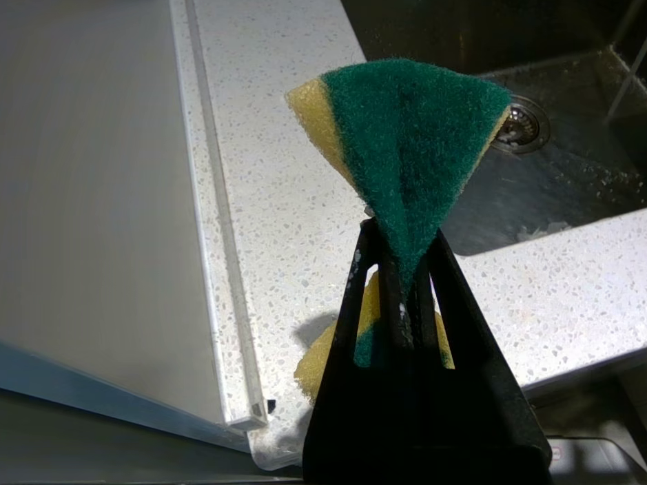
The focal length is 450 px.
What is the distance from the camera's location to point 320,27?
0.43 meters

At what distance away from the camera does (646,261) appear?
292mm

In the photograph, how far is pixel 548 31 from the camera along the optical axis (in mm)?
644

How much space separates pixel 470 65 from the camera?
0.67 meters

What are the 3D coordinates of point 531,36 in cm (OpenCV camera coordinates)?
(31.4, -31.0, 64.8)

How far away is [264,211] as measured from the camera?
12.99 inches

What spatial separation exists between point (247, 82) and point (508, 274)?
0.27 metres

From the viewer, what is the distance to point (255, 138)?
0.36 m

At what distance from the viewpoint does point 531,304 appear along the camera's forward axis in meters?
0.28

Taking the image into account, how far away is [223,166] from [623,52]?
69.1 centimetres

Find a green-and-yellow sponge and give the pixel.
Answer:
(400, 125)

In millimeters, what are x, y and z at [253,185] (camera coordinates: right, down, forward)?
(-52, -43, 342)

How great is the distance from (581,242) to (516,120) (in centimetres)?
40.7

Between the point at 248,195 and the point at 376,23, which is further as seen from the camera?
the point at 376,23

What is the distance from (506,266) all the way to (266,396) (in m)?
0.18

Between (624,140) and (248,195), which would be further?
(624,140)

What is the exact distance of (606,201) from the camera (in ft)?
1.85

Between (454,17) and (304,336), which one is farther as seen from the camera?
(454,17)
